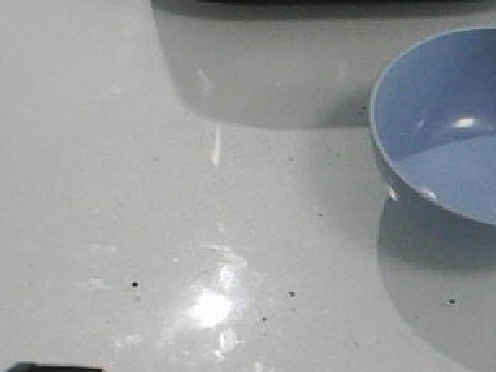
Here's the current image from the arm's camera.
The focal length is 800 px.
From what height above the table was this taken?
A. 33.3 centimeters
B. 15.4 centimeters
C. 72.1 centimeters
A
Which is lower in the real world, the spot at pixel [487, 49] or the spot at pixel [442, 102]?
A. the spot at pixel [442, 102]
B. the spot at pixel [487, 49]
A
